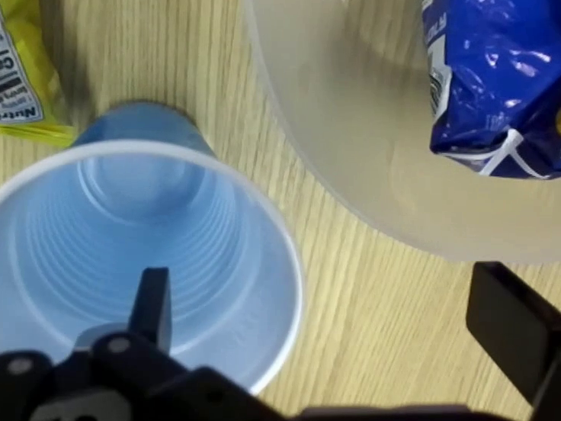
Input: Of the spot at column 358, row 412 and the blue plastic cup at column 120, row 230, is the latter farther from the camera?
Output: Yep
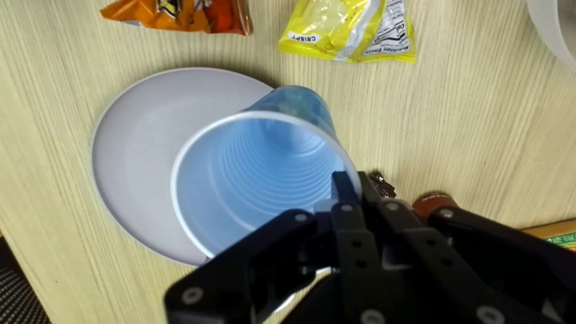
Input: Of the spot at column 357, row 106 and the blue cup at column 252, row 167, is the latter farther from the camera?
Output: Nope
